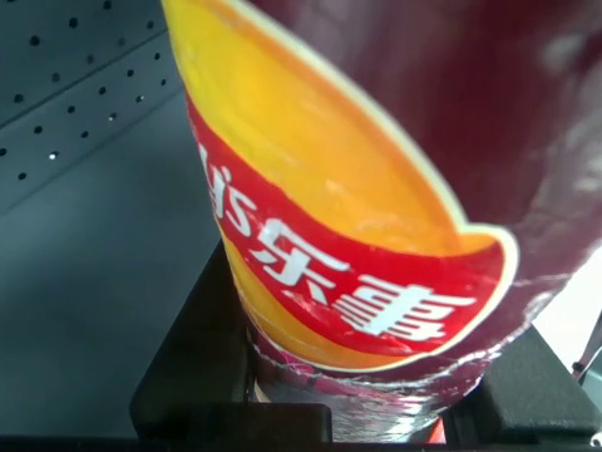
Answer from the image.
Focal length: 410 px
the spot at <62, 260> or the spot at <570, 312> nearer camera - The spot at <62, 260>
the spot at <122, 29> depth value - 265 mm
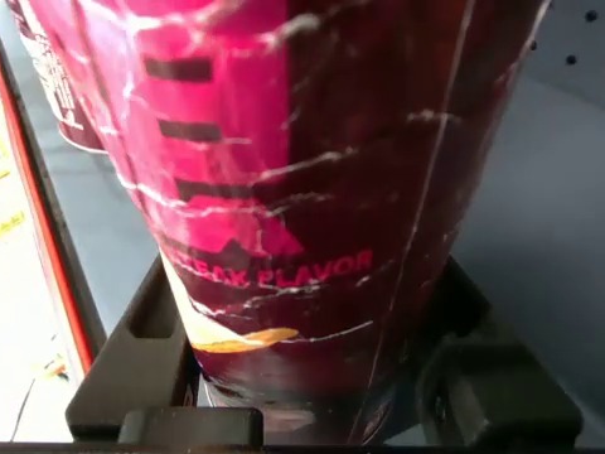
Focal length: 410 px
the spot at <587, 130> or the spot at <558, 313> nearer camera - The spot at <558, 313>
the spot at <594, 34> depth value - 236 mm
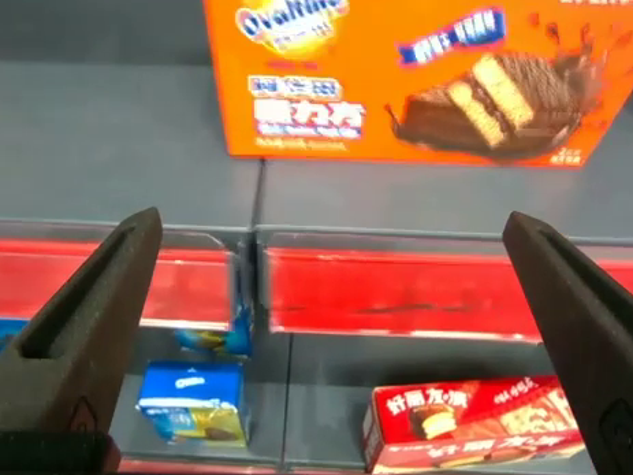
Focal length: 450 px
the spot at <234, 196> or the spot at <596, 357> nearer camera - The spot at <596, 357>
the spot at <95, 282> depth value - 91 mm
